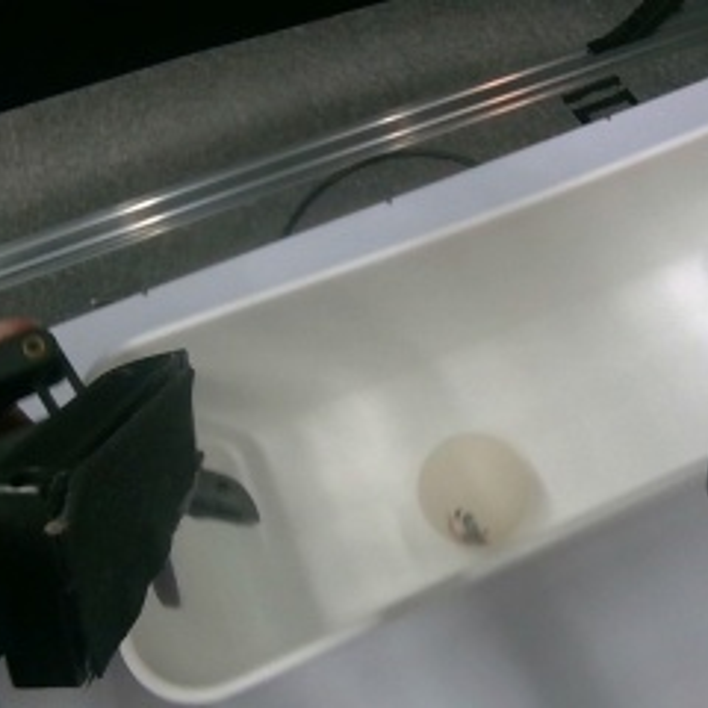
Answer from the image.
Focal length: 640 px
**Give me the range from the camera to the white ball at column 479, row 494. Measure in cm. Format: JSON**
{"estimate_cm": 25.5}

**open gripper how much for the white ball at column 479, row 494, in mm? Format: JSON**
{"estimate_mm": 45}

